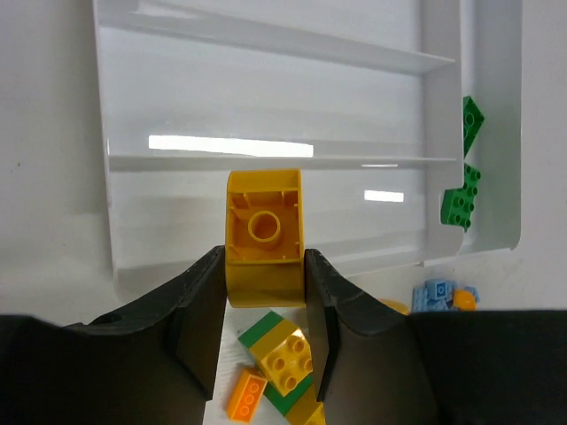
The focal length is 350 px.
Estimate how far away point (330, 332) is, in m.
0.082
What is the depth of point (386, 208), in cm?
29.2
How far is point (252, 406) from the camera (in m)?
0.234
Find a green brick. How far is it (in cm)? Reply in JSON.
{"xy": [251, 336], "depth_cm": 23.2}
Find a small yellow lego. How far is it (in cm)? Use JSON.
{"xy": [264, 221], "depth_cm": 14.8}
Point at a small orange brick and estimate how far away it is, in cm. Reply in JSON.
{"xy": [243, 405], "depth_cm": 23.1}
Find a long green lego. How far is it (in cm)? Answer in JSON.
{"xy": [457, 207], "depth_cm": 32.3}
